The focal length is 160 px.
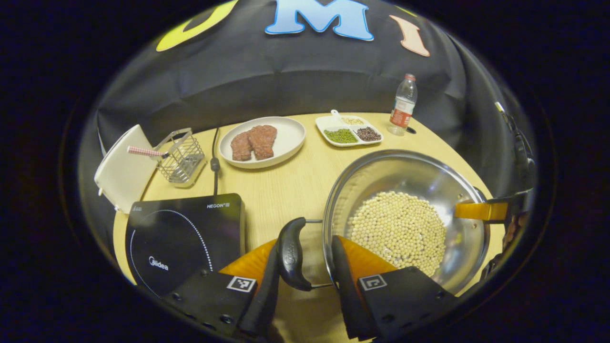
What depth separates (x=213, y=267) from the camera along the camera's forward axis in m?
0.105

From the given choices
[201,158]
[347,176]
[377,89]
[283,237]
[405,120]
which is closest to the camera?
[283,237]

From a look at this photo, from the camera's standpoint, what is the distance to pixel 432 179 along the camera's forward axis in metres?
0.195

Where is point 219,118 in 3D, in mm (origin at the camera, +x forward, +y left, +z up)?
(427, 292, 212)

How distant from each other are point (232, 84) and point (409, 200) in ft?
1.809

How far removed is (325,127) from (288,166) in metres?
0.178

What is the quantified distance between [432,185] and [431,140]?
0.308m

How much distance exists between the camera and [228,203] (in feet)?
0.575

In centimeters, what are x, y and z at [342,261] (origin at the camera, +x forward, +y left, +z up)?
(9.3, -2.9, -7.6)

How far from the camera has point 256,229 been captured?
0.664ft

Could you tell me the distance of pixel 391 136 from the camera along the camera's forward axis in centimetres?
37.6

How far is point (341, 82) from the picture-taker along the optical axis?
399mm

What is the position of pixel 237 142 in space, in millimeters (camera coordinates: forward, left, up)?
(347, 172, 88)

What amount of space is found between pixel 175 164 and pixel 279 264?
307 millimetres

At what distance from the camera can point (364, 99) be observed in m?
0.458

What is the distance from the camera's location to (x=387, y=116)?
48.7 cm

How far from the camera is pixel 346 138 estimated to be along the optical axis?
0.347m

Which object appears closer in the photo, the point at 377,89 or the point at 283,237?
the point at 283,237

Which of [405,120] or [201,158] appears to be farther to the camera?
[405,120]

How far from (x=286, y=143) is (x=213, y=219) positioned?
26.1cm

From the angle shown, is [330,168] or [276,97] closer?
[330,168]

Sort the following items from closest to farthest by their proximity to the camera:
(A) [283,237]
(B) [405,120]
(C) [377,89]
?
(A) [283,237]
(B) [405,120]
(C) [377,89]

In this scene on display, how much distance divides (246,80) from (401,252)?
573 millimetres
